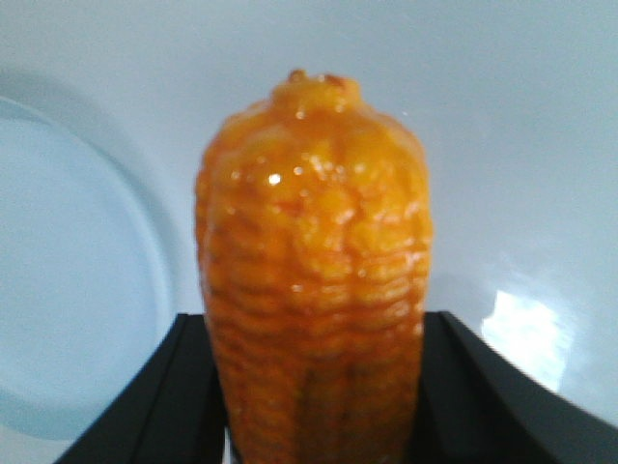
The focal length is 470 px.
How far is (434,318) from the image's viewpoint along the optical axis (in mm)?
109

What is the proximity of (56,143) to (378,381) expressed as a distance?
22.9 cm

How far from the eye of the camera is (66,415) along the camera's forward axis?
0.280 meters

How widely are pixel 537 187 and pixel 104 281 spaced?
0.217m

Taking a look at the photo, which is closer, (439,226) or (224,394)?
(224,394)

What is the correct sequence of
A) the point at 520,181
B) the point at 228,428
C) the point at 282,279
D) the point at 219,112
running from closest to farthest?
the point at 282,279, the point at 228,428, the point at 520,181, the point at 219,112

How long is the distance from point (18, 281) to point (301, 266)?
255 millimetres

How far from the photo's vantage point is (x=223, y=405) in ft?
0.317

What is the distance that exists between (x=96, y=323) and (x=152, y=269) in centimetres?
5.0

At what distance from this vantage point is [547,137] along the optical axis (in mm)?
189

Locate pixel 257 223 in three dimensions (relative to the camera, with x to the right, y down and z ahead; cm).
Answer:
(-0.8, 0.0, 7.9)

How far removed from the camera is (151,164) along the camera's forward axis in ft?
0.782

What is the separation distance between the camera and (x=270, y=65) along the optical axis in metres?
0.214

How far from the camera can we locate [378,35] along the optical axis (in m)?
0.199

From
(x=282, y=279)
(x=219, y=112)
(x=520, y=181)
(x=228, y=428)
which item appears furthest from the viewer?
(x=219, y=112)

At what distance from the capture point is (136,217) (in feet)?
0.806

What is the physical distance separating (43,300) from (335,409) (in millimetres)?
241

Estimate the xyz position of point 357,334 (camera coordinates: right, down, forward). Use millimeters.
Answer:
(9, 20, 82)

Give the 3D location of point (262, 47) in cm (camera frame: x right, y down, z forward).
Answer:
(-2.0, -7.7, 21.3)

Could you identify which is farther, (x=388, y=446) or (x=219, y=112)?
(x=219, y=112)

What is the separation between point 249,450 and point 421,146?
147mm

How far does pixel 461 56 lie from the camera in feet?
0.629

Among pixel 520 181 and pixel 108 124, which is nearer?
pixel 520 181
